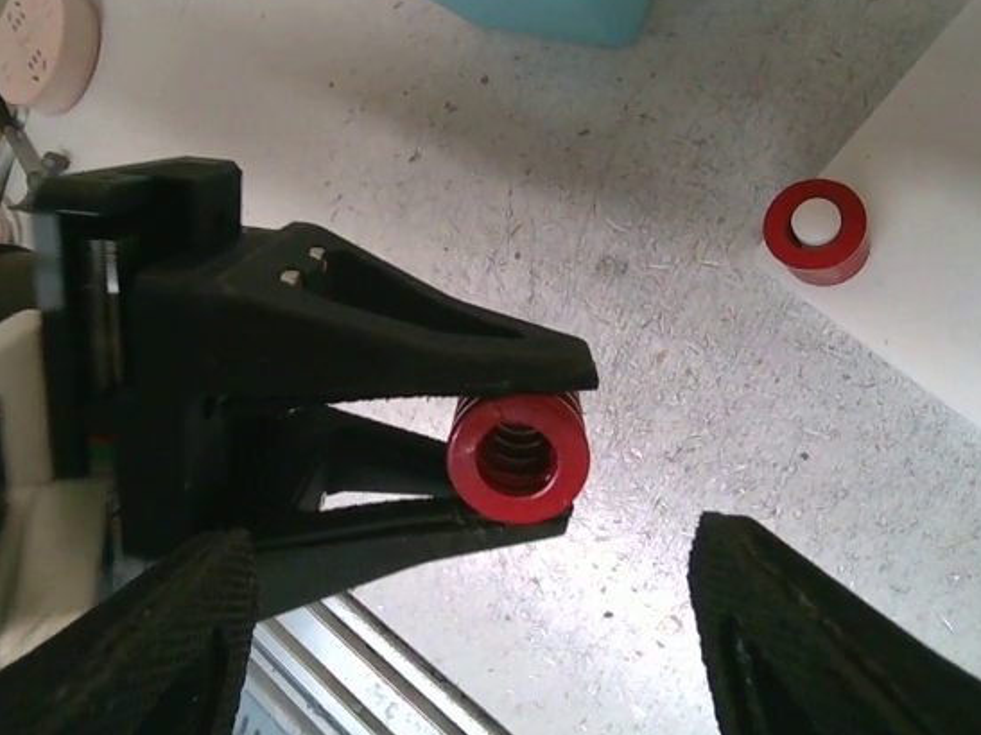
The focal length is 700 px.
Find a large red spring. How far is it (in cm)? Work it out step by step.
Location: (519, 449)
Edge pixels: (449, 462), (589, 456)
Apparent size = √((589 - 449)² + (462 - 456)²) = 140 px
True size ≈ 3.0 cm
Depth = focal length · true size / apparent size = 700 · 3.0 / 140 = 15.0 cm
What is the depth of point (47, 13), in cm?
52.1
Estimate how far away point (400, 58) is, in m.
0.385
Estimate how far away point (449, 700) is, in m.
0.346
